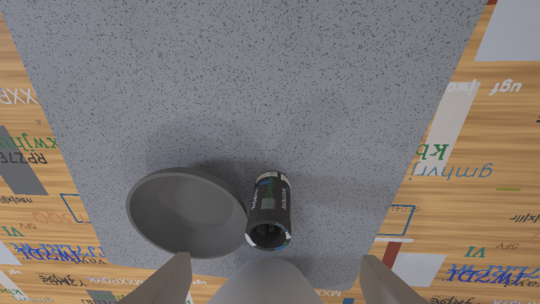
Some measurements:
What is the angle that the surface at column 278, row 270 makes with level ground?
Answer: 59°
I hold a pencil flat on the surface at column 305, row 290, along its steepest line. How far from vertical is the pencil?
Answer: 28°
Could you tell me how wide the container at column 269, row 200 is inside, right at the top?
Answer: 26 mm
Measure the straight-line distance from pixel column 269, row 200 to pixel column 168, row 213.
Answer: 116 mm
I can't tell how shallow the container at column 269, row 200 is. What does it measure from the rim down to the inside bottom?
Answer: 52 mm
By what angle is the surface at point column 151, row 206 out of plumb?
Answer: 47°
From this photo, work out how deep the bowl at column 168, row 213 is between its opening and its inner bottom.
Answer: 22 mm
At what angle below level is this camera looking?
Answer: 57°
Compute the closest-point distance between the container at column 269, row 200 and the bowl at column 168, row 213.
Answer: 6 mm
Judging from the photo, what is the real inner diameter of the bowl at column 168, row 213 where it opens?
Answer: 98 mm
